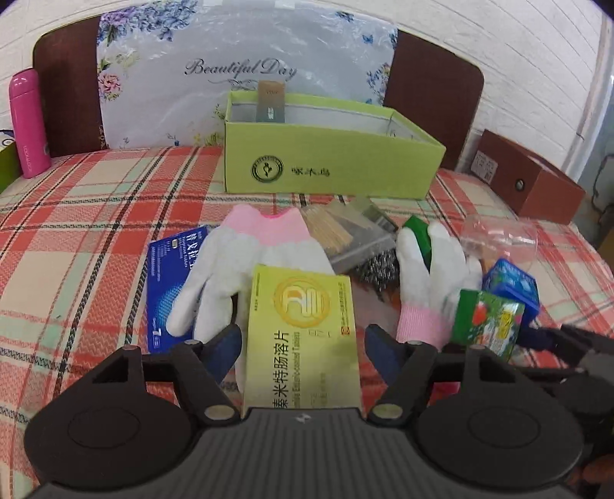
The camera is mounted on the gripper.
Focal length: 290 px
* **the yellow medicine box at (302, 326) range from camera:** 14.7 cm.
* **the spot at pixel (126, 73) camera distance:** 31.4 cm.
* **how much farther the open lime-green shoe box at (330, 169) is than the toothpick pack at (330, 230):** 6.6 cm.
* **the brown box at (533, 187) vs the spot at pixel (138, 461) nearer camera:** The spot at pixel (138, 461).
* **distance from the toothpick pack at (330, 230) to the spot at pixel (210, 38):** 34.7 cm.
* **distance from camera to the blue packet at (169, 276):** 19.7 cm.
